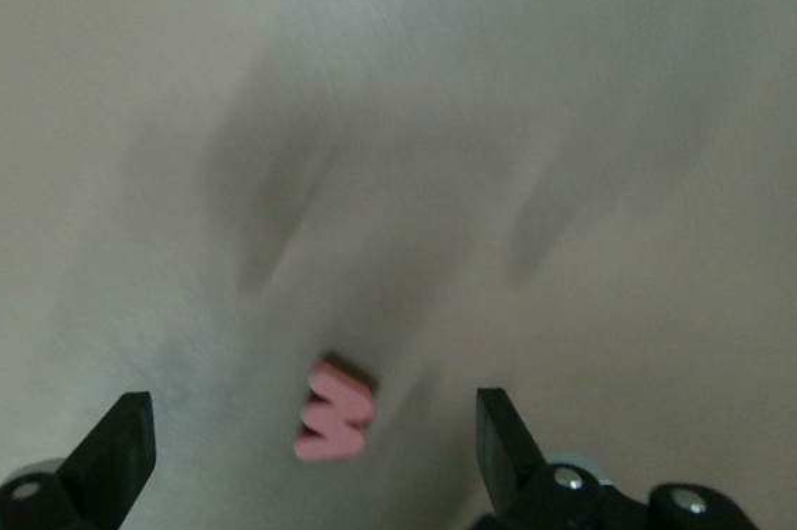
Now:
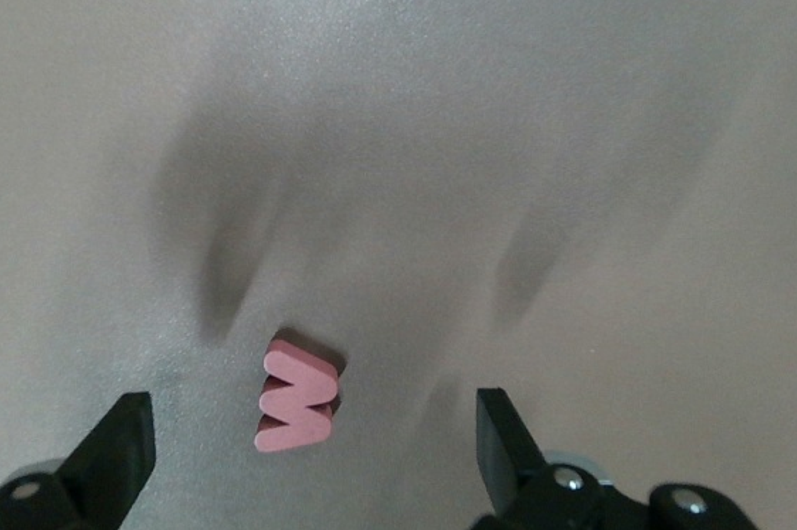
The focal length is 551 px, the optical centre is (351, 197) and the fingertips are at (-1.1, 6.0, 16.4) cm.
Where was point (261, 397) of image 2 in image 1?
[303, 408]
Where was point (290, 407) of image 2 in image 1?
[328, 422]
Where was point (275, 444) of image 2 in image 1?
[313, 453]
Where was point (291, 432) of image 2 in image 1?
[327, 444]
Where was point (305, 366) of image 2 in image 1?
[345, 387]
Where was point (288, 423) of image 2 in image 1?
[326, 435]
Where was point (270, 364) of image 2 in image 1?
[314, 383]
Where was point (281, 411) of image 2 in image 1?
[320, 424]
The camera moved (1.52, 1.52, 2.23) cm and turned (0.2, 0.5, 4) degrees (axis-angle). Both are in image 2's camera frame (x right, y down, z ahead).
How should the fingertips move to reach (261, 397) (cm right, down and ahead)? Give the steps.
Same point in image 1: (303, 408)
Lens distortion: small
Corrected for the turn = (303, 408) rotated by (-0.2, -0.5, -4) degrees = (313, 413)
Disparity in x = 313 - 261 = 52 px
Pixels from centre = 313 - 351 = -38 px
Depth = (focal length * move right - pixels from centre * move ahead) / disparity = (551 * 1.52 - (-38) * 2.23) / 52 = (837.52 - (-84.74)) / 52 = 922.26 / 52 = 17.7 cm
Right of the camera = (x - centre x) * depth / focal length = (261 - 351) * 17.7 / 551 = -2.9 cm
Down from the camera = (y - centre y) * depth / focal length = (397 - 197) * 17.7 / 551 = 6.4 cm
Offset = (right, down, depth) - fingertips = (-2.9, 6.4, 17.7) - (-1.1, 6.0, 16.4) = (-1.8, 0.4, 1.3) cm
Between the fingers? maybe
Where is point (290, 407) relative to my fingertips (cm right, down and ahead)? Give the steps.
Same point in image 1: (328, 422)
Lens distortion: small
Corrected for the turn = (328, 422) rotated by (-0.2, -0.5, -4) degrees = (339, 426)
Disparity in x = 339 - 290 = 49 px
Pixels from centre = 339 - 351 = -12 px
Depth = (focal length * move right - pixels from centre * move ahead) / disparity = (551 * 1.52 - (-12) * 2.23) / 49 = (837.52 - (-26.76)) / 49 = 864.28 / 49 = 17.6 cm
Right of the camera = (x - centre x) * depth / focal length = (290 - 351) * 17.6 / 551 = -1.9 cm
Down from the camera = (y - centre y) * depth / focal length = (407 - 197) * 17.6 / 551 = 6.7 cm
Offset = (right, down, depth) - fingertips = (-1.9, 6.7, 17.6) - (-1.1, 6.0, 16.4) = (-0.8, 0.7, 1.2) cm
Between the fingers? maybe
